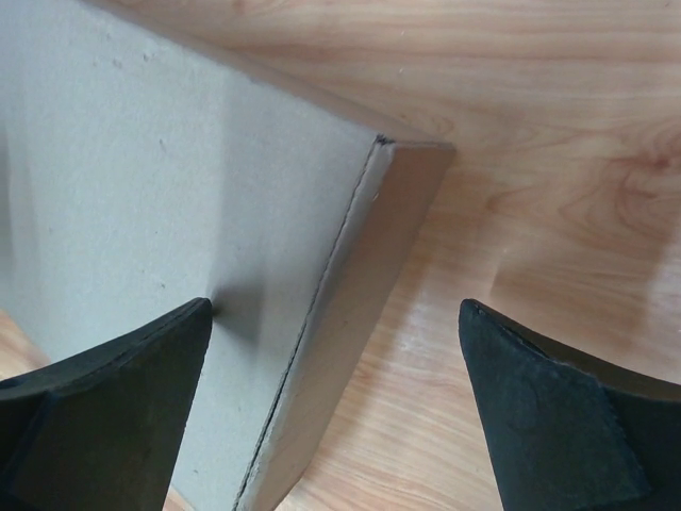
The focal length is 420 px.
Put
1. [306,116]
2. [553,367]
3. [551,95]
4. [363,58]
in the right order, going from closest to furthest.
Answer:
[553,367], [306,116], [551,95], [363,58]

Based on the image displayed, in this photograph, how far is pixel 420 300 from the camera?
17.6 cm

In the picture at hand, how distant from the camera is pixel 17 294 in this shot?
24.8cm

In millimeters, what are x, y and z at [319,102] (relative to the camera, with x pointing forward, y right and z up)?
(121, -5, 44)

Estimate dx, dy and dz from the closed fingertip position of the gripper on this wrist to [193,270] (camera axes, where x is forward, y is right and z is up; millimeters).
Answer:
(3, -47, 13)

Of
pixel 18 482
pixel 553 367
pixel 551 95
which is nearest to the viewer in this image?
pixel 18 482

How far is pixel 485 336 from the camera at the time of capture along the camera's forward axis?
0.125 meters

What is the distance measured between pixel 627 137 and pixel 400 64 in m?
0.083

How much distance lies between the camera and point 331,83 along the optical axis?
6.97 inches

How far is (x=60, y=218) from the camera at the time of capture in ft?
0.646

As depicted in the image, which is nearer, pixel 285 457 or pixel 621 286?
pixel 621 286

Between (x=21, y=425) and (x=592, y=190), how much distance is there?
6.26 inches

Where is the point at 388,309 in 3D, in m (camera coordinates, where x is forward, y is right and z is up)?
(0.185, 0.023, -0.025)

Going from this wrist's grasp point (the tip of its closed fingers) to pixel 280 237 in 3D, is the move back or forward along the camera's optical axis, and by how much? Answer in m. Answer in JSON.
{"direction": "back", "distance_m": 0.022}

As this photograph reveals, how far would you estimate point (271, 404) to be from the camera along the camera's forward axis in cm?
14.4

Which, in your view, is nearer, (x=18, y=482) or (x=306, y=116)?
(x=18, y=482)

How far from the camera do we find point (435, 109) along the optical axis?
15.7cm

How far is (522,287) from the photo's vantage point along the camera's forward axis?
154mm

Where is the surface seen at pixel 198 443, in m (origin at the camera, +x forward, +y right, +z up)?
(0.172, -0.058, -0.080)

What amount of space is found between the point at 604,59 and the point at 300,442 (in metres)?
0.184

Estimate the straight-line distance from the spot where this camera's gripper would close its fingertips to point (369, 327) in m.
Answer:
0.040

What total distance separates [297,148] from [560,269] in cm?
10.1

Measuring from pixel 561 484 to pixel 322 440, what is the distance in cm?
15.6

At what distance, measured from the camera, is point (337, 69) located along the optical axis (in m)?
0.174

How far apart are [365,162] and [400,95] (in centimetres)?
6.9

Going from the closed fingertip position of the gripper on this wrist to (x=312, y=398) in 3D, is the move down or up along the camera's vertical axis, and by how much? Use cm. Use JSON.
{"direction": "down", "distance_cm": 3.8}

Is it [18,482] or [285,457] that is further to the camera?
[285,457]
